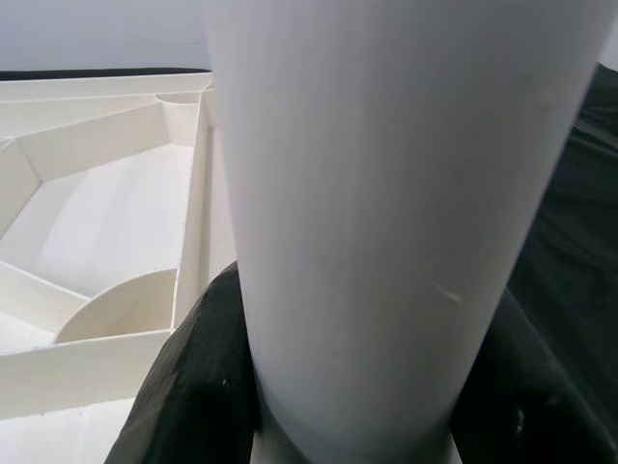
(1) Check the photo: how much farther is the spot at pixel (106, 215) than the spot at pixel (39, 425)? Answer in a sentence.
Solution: Along the viewing axis, the spot at pixel (106, 215) lies beyond the spot at pixel (39, 425) by 11.9 cm.
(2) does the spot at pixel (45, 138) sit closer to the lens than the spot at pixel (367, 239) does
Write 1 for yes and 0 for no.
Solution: 0
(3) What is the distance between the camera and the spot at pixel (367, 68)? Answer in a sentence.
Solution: The depth at the spot at pixel (367, 68) is 4.2 cm.
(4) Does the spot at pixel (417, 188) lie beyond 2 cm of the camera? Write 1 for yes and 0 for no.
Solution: 1
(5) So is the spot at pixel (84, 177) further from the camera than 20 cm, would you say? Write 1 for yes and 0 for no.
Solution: 1
